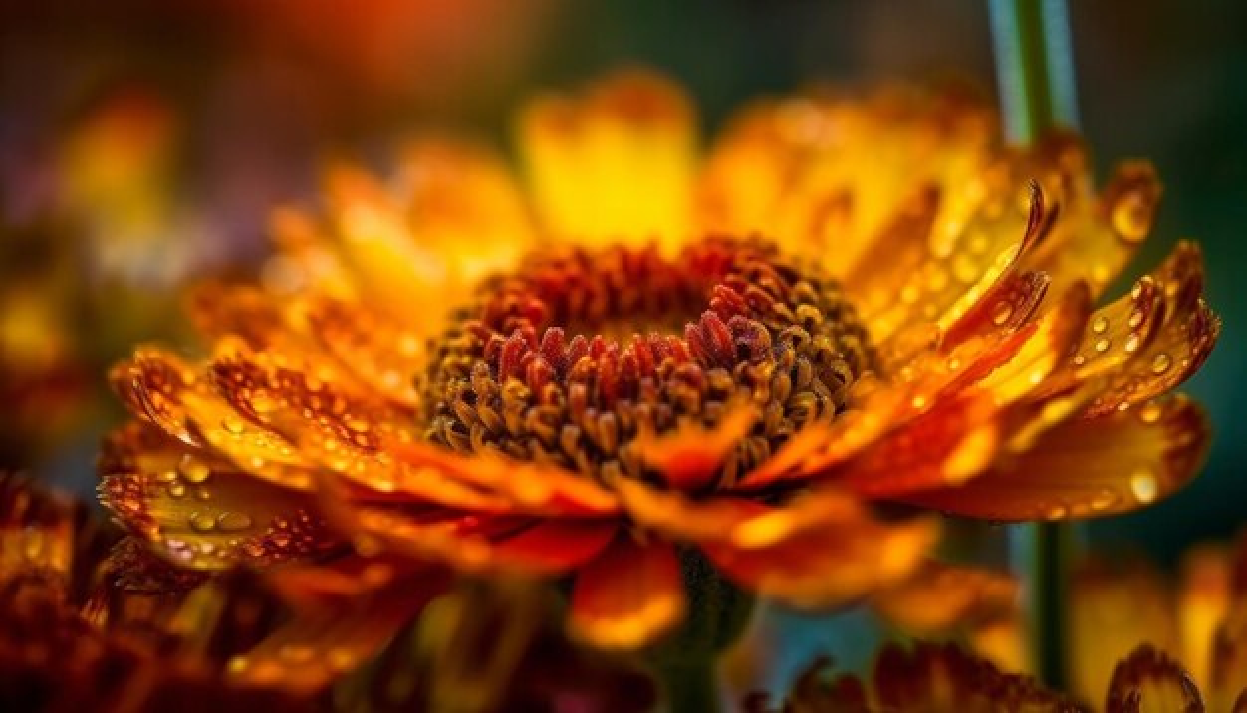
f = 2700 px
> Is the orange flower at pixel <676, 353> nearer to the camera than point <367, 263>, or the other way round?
orange flower at pixel <676, 353>
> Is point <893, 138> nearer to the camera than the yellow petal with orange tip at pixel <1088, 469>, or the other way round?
yellow petal with orange tip at pixel <1088, 469>
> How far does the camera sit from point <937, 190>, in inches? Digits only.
6.6
